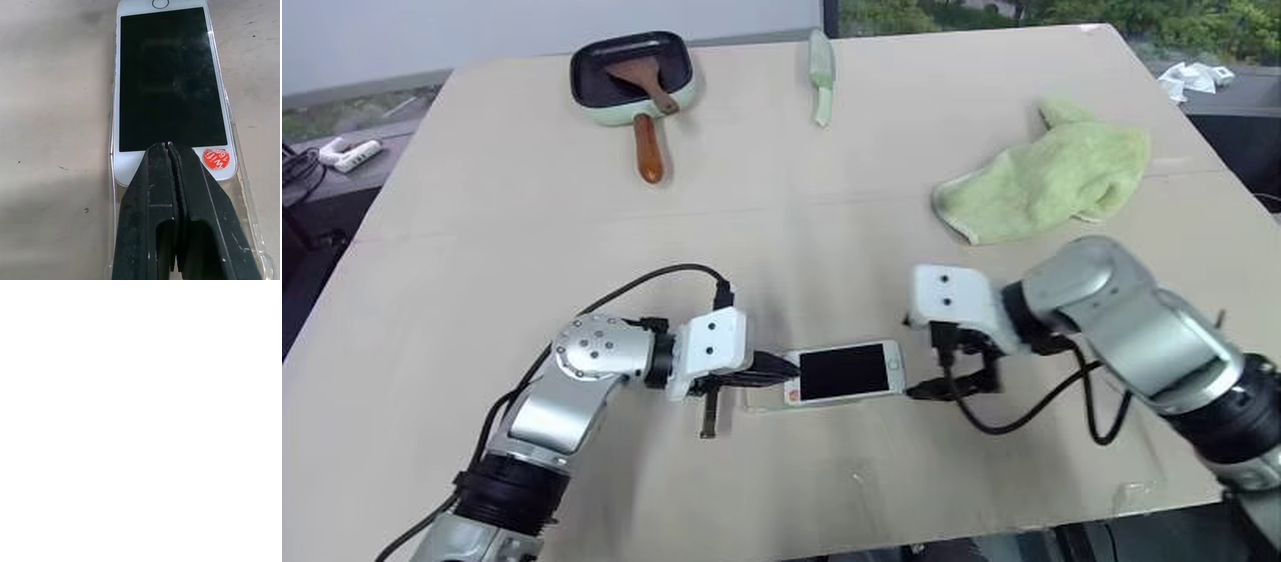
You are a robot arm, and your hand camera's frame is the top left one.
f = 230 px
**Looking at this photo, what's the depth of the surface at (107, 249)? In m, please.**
0.094 m

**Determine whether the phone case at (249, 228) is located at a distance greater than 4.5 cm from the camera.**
yes

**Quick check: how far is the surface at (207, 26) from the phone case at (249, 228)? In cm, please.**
11.4 cm

